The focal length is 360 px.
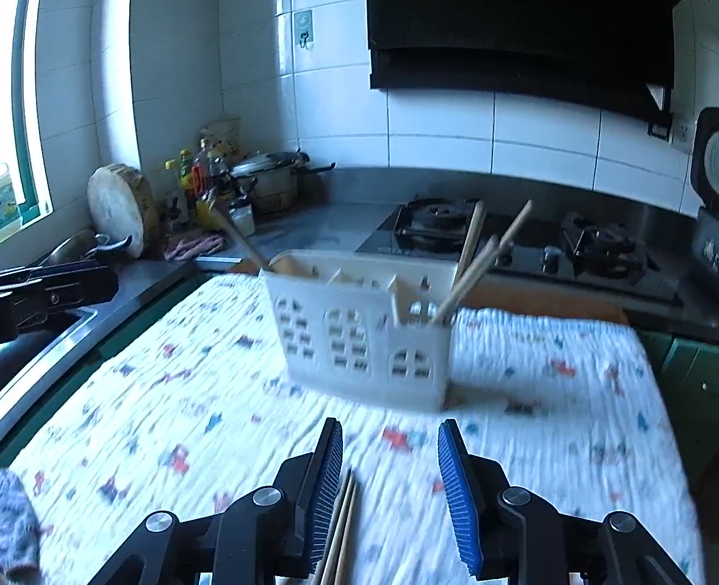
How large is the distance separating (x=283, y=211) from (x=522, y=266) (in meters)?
0.768

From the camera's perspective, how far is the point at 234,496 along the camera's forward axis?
28.1 centimetres

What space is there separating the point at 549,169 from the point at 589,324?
686 mm

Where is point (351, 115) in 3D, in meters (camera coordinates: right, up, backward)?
(-0.035, 0.589, -1.108)

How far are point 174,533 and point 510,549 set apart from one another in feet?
0.244

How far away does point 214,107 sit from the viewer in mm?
1192

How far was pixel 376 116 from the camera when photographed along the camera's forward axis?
3.548ft

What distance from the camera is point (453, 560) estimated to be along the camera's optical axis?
21.4cm

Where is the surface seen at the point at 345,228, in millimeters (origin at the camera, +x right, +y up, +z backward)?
(-38, 170, -965)

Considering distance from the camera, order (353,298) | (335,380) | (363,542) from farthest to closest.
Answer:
(335,380) > (353,298) > (363,542)

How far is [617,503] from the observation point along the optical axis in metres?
0.224

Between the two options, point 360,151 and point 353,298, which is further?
point 360,151

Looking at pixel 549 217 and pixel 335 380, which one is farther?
pixel 549 217

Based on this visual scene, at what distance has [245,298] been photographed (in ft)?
2.053

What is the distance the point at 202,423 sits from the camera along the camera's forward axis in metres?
0.363

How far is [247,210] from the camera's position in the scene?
3.165ft

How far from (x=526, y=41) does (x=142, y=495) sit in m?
1.195

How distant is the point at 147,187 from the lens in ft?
2.732

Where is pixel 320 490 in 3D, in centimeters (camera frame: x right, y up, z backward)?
(-1.1, -5.0, -8.3)

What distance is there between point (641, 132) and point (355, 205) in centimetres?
96.4

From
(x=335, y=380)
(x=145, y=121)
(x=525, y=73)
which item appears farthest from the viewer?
(x=145, y=121)

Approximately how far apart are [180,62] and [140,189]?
55.9 centimetres

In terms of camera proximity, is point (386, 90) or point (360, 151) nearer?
point (386, 90)
